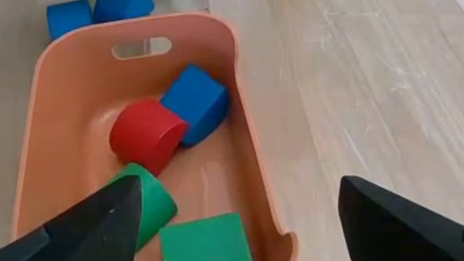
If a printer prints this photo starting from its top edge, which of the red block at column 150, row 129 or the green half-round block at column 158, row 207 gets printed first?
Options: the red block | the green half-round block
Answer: the red block
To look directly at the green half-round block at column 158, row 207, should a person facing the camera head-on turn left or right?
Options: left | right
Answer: right
